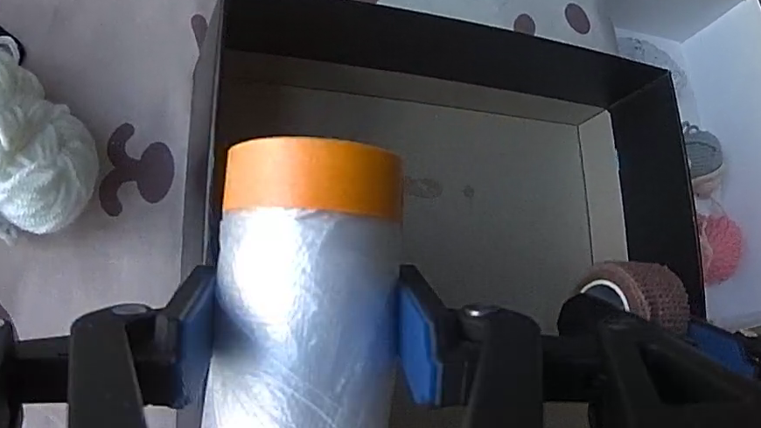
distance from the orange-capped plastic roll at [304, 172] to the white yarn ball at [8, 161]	4 inches
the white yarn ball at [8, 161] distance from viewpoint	8 inches
